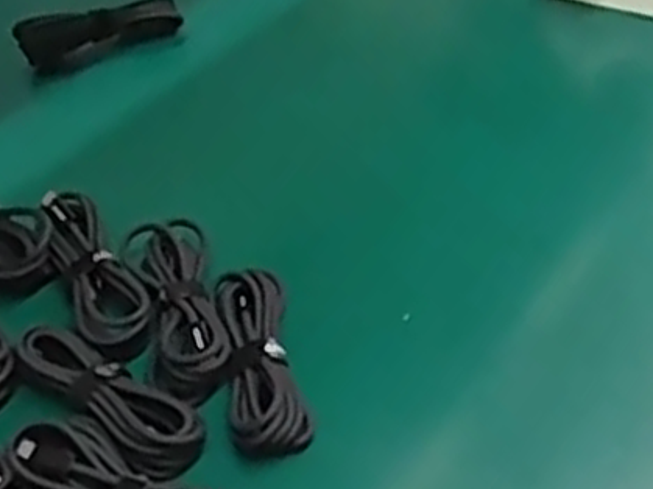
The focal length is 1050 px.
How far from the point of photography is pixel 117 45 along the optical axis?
71.3 centimetres

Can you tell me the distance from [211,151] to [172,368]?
8.74 inches

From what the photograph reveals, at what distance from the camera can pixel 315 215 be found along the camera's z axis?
0.659 meters

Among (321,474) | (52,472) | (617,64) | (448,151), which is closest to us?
(52,472)

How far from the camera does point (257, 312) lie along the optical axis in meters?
0.519

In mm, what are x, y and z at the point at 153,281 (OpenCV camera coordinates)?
(-87, 18, 534)

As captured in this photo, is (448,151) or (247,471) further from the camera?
(448,151)

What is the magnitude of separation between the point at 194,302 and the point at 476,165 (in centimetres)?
22.0

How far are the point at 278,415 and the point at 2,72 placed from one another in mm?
343

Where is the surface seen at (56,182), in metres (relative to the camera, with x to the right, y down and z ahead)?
(-0.171, -0.039, 0.677)

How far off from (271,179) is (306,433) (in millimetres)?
230

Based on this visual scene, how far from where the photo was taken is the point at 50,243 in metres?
0.550

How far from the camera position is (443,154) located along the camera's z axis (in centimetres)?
65.0

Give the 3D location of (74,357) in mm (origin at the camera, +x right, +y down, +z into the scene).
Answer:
(-117, 53, 499)

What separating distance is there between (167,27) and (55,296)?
249 millimetres

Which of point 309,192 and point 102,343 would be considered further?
point 309,192

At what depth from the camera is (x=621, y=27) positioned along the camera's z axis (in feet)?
2.460

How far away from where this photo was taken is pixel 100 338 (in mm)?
512

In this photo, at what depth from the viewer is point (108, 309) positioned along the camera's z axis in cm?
52.8

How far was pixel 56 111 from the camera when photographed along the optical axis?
0.688 meters

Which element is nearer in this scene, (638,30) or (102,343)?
(102,343)

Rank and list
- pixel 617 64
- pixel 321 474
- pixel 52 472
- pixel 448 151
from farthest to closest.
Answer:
1. pixel 617 64
2. pixel 448 151
3. pixel 321 474
4. pixel 52 472

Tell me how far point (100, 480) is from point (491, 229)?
0.277m
